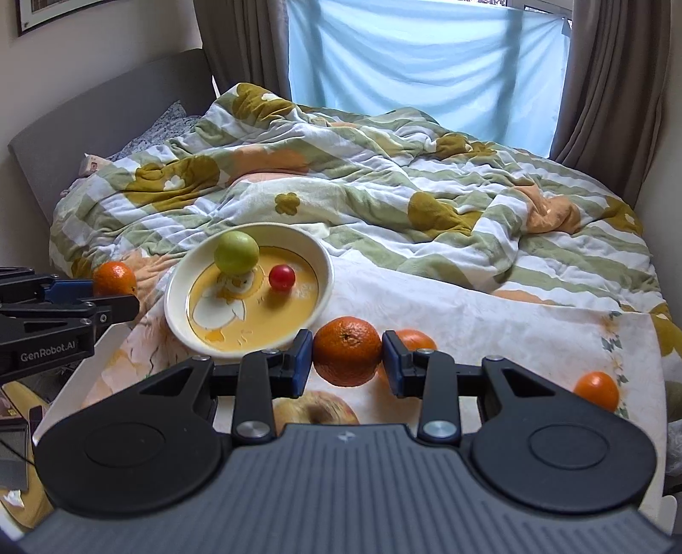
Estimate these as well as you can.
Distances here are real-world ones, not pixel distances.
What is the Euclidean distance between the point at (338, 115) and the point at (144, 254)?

Approximately 94.3cm

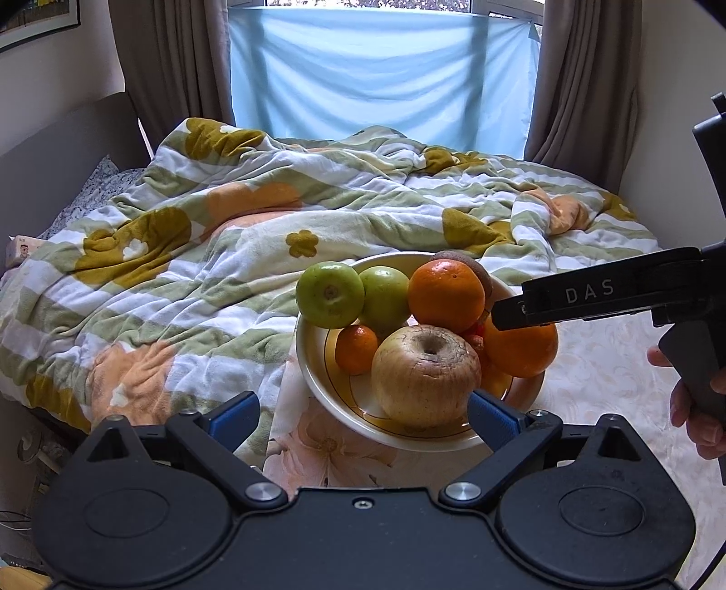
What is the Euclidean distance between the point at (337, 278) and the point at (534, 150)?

Approximately 139.8cm

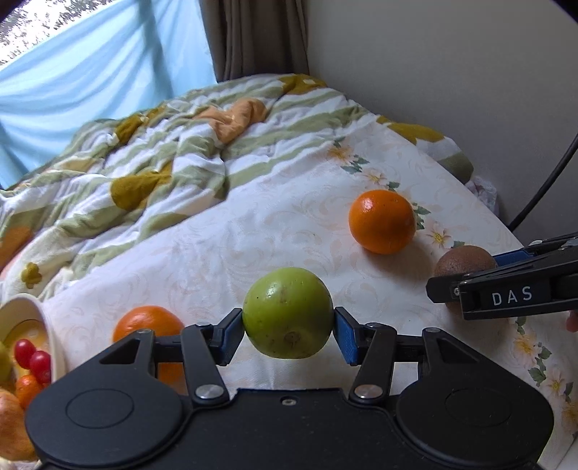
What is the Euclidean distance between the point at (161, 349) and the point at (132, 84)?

Approximately 137.6cm

